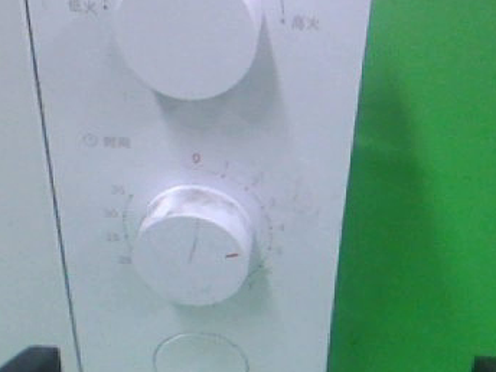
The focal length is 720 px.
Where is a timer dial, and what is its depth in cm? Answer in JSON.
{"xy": [189, 248], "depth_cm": 21.8}
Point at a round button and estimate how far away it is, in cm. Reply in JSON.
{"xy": [202, 365], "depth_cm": 26.3}
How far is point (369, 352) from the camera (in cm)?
34.0
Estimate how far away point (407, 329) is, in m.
0.35
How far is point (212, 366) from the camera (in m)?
0.26
